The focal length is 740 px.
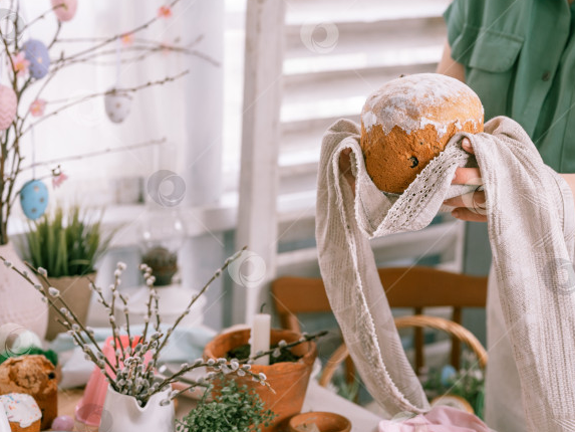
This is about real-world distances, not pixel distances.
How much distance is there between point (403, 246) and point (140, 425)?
4.83 feet

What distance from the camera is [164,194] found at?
173 centimetres

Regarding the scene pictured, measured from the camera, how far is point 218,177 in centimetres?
196

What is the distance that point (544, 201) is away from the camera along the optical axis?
2.79ft

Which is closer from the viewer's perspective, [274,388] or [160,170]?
[274,388]

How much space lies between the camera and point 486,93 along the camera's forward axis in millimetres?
1300

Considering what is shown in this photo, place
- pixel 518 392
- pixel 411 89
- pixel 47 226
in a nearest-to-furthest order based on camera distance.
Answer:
1. pixel 411 89
2. pixel 518 392
3. pixel 47 226

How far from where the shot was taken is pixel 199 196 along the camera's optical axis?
6.33ft

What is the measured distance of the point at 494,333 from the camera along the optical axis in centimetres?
135

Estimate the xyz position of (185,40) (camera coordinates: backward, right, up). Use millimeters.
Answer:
(-1804, -248, 425)

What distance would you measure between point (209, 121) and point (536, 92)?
3.00 ft

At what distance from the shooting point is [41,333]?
1392 millimetres

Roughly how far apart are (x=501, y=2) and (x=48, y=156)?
3.29 feet

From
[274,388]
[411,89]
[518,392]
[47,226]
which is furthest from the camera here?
[47,226]

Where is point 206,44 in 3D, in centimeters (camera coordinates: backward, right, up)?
(-185, -20, 42)

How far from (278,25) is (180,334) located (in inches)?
30.2

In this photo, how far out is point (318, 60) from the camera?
1.97 m

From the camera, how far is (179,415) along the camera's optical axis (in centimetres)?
121

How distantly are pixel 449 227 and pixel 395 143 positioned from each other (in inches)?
63.0

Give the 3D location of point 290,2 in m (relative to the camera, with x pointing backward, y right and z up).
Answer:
(-1.78, 0.01, 0.51)

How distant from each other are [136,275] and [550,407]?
119 cm

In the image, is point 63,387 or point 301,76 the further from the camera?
point 301,76

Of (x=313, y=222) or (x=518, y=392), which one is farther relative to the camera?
(x=313, y=222)
